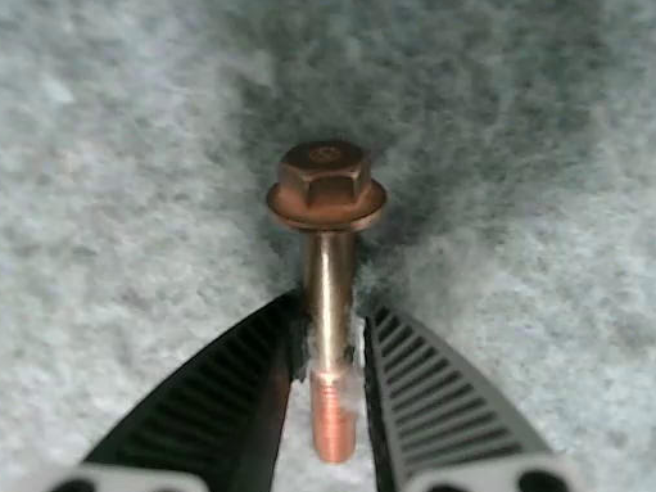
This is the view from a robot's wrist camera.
Query: Report the depth value at the copper bolt near (x=325, y=193).
Result: ~9.5 cm.
Query: What's the distance from my viewpoint to pixel (x=161, y=284)?
Result: ~11.8 cm.
Query: Which is further off, pixel (x=190, y=428) or pixel (x=502, y=289)?
Result: Pixel (x=502, y=289).
Query: Can you tell how far pixel (x=532, y=145) is from the camera?
Result: ~10.6 cm.
